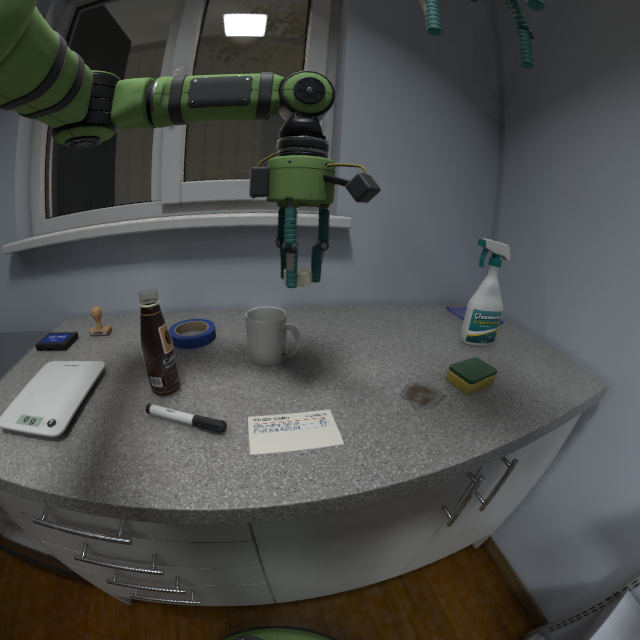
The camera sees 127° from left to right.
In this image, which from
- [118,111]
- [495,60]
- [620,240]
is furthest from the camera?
[495,60]

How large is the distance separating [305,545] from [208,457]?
269 millimetres

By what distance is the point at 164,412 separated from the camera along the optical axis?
1.211 ft

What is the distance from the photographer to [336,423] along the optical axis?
40.7cm

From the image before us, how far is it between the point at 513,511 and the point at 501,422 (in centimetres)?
79.5

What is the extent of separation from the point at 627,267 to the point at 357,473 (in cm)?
81.4

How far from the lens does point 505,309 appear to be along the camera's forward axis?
2.953ft

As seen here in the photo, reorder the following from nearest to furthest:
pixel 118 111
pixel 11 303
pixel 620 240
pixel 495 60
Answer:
pixel 118 111, pixel 620 240, pixel 11 303, pixel 495 60

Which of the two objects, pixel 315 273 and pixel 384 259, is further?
pixel 384 259

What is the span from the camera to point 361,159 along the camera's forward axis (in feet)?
2.381

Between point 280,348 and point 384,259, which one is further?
point 384,259

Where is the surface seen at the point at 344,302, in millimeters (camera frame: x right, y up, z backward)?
(76, 54, -888)

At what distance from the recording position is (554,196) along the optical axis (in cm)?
62.7

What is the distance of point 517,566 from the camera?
2.108 ft

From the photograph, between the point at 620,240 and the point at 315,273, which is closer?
the point at 315,273

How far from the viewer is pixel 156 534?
31.9cm

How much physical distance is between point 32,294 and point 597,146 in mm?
1771

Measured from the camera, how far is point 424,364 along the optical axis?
0.576m

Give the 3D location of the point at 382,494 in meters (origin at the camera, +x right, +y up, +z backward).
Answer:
(0.078, -0.217, -0.309)

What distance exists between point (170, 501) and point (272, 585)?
1.678 feet

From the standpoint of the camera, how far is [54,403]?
323mm

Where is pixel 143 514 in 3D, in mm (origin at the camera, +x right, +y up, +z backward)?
(-207, -228, -239)

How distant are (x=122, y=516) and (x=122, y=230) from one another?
0.646 metres
